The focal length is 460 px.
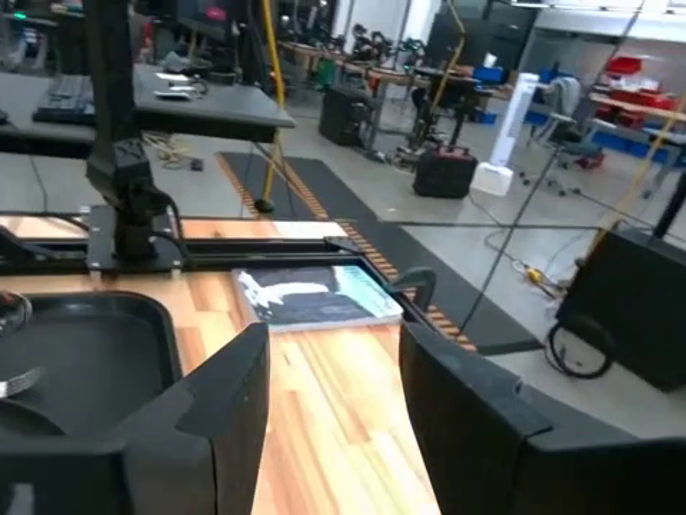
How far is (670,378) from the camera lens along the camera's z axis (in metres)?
2.08

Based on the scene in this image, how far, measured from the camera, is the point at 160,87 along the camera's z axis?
1044mm

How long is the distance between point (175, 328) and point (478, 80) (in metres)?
4.38

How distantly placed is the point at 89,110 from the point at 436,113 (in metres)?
3.89

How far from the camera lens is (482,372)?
0.268ft

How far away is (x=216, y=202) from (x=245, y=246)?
2.26 meters

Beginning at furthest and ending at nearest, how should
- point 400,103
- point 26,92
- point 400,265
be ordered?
point 400,103 → point 400,265 → point 26,92

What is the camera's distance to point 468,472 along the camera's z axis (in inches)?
3.00

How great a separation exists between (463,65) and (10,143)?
4.13m

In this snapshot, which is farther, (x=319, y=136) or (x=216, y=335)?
(x=319, y=136)

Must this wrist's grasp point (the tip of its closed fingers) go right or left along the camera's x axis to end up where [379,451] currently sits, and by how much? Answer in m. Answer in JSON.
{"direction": "right", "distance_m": 0.036}

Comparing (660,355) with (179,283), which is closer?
(179,283)

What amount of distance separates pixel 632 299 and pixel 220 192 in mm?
2347

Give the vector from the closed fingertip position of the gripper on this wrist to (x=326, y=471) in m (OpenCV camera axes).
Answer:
(-0.015, 0.177, 0.312)

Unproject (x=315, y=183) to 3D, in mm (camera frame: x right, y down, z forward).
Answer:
(-226, -574, 3624)

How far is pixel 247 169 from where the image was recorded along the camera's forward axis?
11.665 feet

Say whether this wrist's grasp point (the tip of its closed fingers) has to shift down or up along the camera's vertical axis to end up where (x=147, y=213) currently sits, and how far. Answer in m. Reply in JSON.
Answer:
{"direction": "up", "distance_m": 0.077}

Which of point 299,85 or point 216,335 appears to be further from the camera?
point 299,85

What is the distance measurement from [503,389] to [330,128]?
4.99m

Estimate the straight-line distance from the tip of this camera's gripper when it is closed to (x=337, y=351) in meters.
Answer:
0.48

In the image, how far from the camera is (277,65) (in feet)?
3.69

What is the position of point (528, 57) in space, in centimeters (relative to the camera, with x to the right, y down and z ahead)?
(198.8, -215.9, 521.6)

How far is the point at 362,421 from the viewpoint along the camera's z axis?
0.49 metres

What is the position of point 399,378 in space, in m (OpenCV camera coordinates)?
(0.067, 0.146, 0.567)

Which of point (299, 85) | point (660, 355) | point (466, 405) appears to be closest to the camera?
point (466, 405)

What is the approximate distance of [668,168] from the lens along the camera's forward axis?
4.76 meters

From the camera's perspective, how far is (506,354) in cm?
215.7
